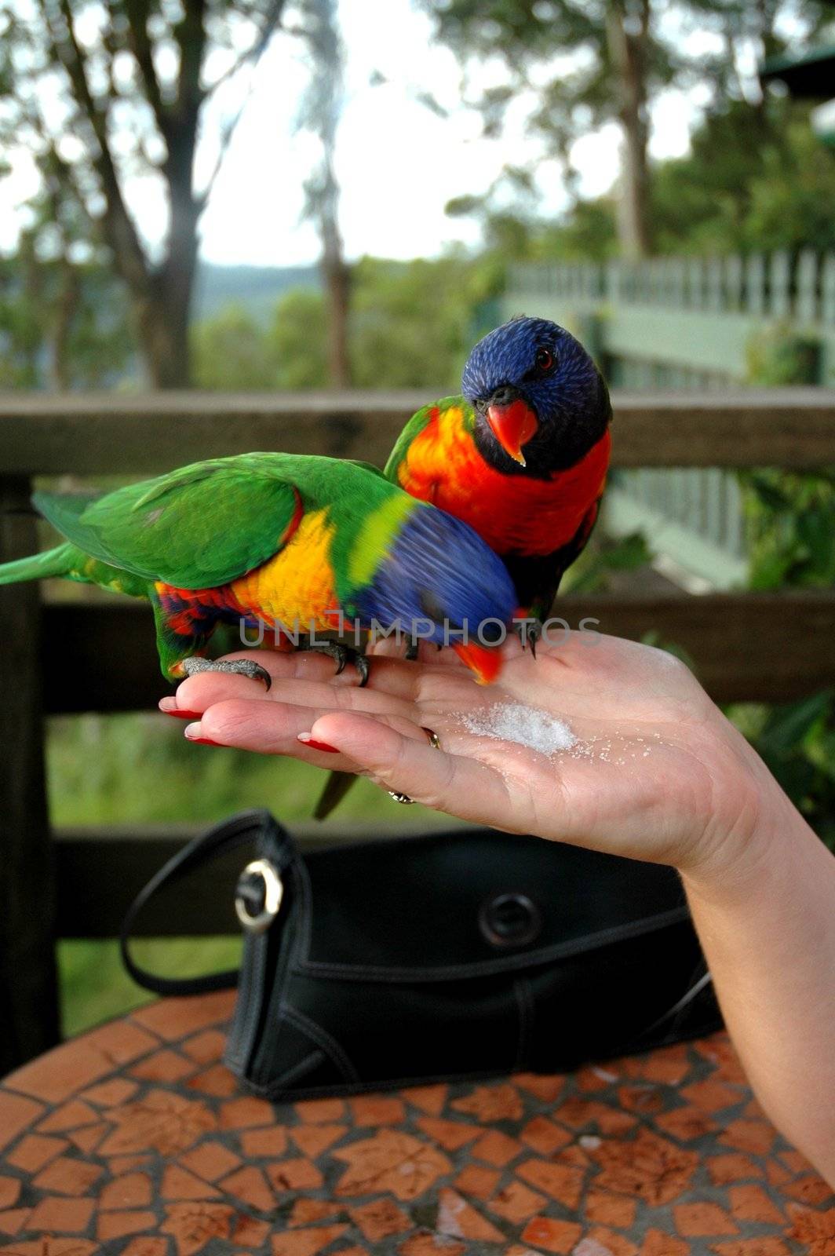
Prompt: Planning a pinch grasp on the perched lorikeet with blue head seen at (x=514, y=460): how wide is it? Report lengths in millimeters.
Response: 77 mm

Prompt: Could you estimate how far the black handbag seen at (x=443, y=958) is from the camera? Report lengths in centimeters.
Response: 65.1 cm

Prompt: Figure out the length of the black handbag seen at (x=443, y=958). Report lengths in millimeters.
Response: 248 mm

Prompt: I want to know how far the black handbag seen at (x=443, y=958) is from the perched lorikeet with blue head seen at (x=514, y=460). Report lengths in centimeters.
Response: 22.0 cm

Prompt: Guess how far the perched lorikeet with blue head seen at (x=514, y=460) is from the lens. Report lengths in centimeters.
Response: 56.7 cm

